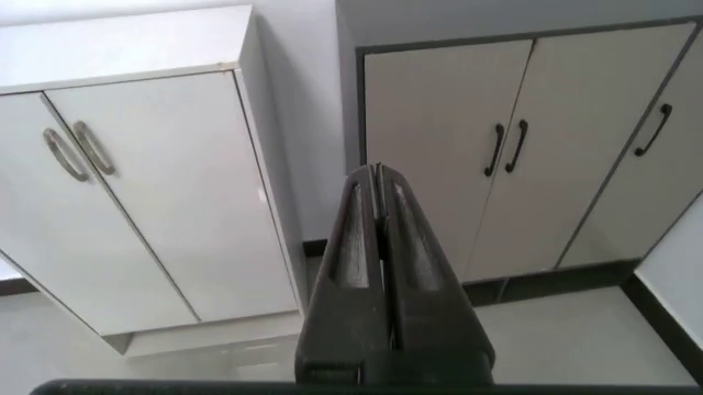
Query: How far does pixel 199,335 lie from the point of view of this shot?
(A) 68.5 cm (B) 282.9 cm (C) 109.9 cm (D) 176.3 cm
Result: (C) 109.9 cm
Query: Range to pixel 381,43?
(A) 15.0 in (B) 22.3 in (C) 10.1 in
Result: (B) 22.3 in
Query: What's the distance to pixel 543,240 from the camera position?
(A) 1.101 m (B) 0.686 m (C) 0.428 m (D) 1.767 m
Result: (A) 1.101 m
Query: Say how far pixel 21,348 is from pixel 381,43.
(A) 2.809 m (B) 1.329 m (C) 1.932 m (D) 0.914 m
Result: (B) 1.329 m
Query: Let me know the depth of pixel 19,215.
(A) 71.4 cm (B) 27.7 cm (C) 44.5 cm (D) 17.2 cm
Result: (A) 71.4 cm
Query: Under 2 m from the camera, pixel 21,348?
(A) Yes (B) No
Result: (A) Yes
